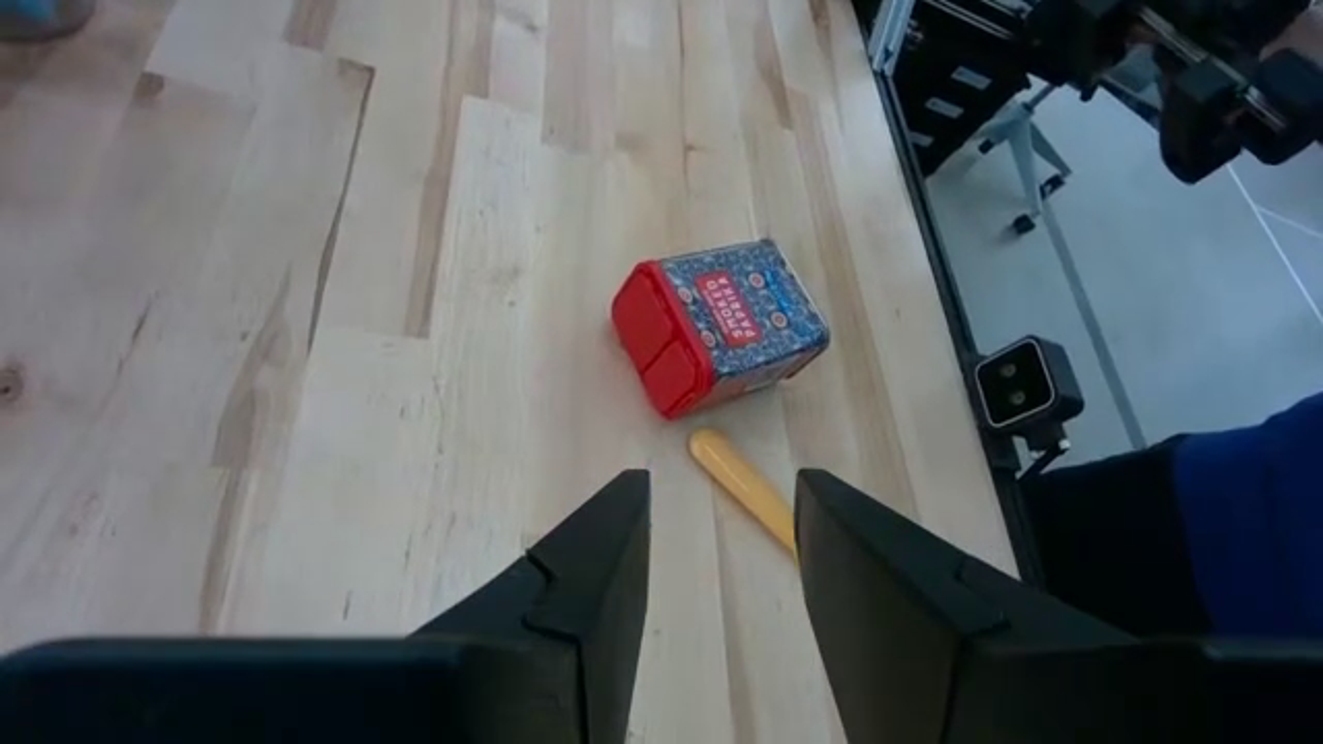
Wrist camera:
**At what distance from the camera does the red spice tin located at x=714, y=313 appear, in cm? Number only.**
30.1

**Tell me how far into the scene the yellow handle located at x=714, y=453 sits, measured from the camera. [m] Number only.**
0.311

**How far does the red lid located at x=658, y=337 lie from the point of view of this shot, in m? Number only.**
0.298

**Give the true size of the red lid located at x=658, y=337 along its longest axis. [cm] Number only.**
6.5

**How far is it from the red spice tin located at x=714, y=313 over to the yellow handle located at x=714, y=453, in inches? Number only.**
2.6

